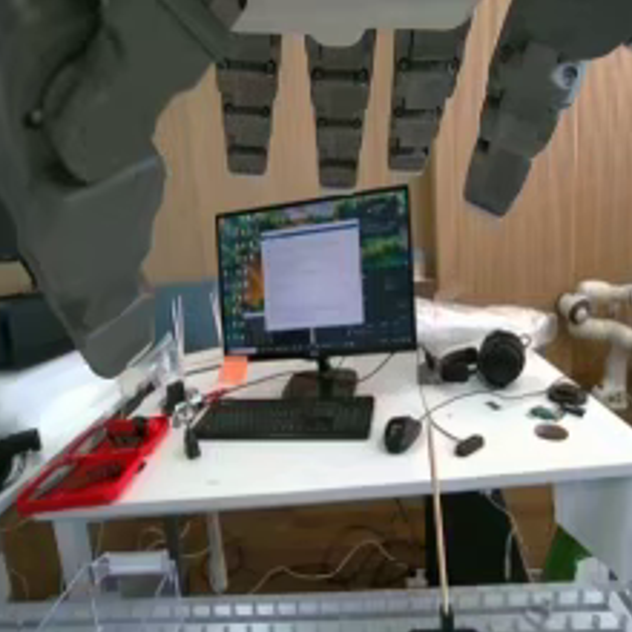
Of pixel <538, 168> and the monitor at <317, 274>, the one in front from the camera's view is the monitor at <317, 274>.
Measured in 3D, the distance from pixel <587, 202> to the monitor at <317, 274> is 2.3 m.
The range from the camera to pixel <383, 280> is 1.0 m.
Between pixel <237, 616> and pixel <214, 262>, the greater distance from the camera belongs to pixel <214, 262>.
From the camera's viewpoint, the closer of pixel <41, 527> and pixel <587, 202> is pixel <41, 527>.
